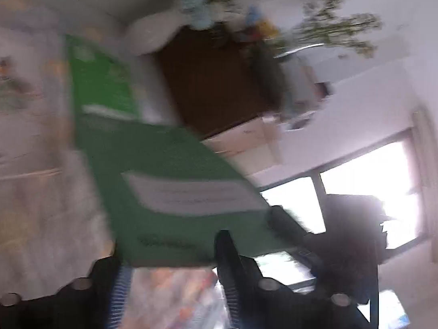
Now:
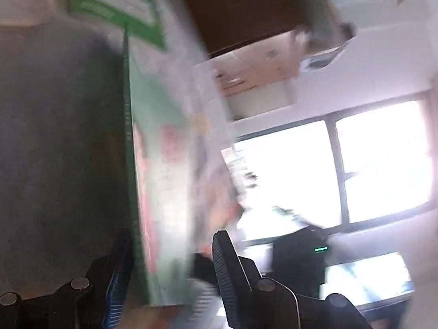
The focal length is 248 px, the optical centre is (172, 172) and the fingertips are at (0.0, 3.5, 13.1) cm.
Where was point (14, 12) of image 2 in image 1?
[39, 163]
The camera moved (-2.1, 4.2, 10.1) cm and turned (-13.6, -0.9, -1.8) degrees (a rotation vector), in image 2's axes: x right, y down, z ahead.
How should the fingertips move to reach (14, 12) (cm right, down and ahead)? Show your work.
In image 1: (39, 163)
Lens distortion: too large to triangulate
Estimated depth ≈ 12.0 cm
Right of the camera ≈ -11.2 cm
Down from the camera ≈ -11.3 cm
Offset = (right, down, depth) - fingertips = (-11.2, -11.3, 12.0) - (0.0, 3.5, 13.1) = (-11.2, -14.8, -1.1) cm
Is that point where the fingertips would close? no
